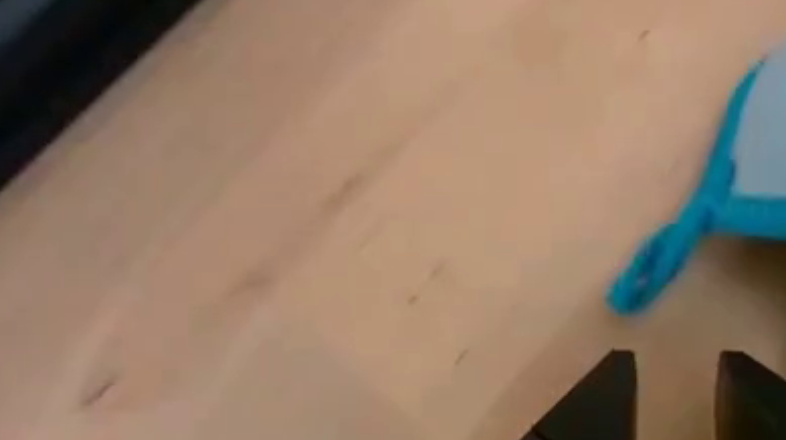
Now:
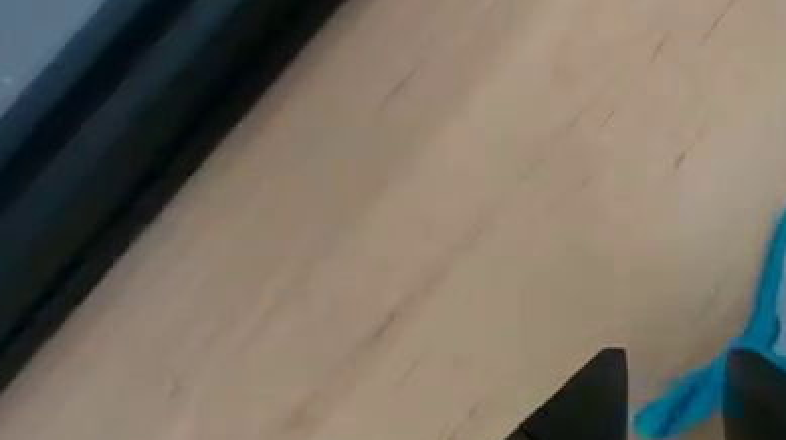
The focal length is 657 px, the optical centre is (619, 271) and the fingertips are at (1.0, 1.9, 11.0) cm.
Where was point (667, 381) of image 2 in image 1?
[635, 239]
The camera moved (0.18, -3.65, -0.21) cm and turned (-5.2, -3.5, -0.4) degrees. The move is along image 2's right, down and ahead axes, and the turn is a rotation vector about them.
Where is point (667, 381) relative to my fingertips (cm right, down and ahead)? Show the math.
Match in image 1: (635, 239)
Lens distortion: small
Corrected for the turn = (635, 239) rotated by (5.2, 3.5, 0.4) degrees = (676, 179)
Parallax in y = 179 - 381 = -202 px
Pixels from centre = 179 - 271 = -92 px
Depth = (focal length · move down - pixels from centre · move ahead) / parallax = (657 · (-3.65) - (-92) · (-0.21)) / (-202) = (-2398.05 - 19.32) / (-202) = -2417.37 / (-202) = 12.0 cm
Right of the camera = (x - centre x) · depth / focal length = (667 - 619) · 12.0 / 657 = 0.9 cm
Down from the camera = (y - centre y) · depth / focal length = (381 - 271) · 12.0 / 657 = 2.0 cm
Offset = (right, down, depth) - fingertips = (0.9, 2.0, 12.0) - (1.0, 1.9, 11.0) = (-0.1, 0.1, 1.0) cm
Is that point where the fingertips would close? maybe
